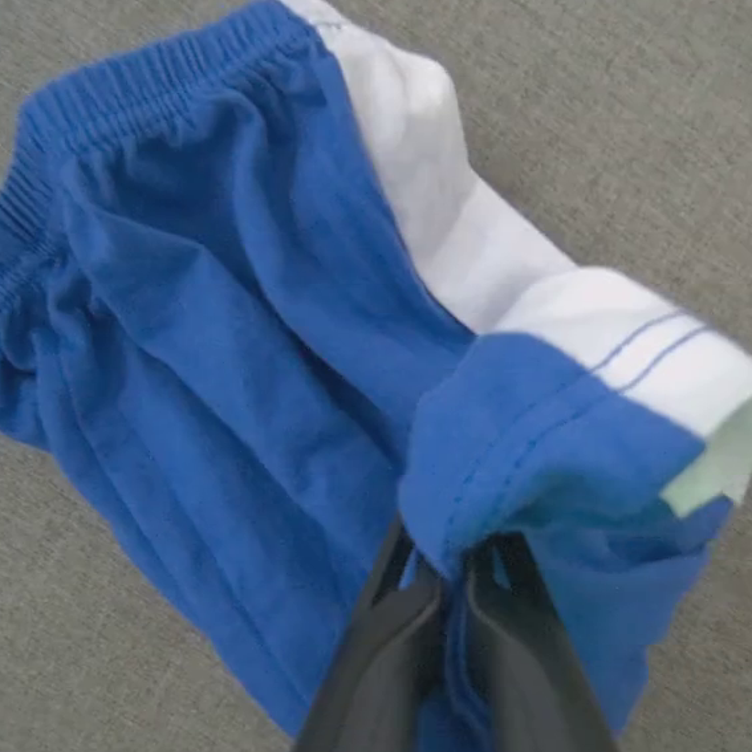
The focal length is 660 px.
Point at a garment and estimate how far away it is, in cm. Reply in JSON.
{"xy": [206, 344], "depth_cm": 15.2}
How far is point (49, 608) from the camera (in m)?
0.189
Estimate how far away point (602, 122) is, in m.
0.195
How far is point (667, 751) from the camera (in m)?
0.189
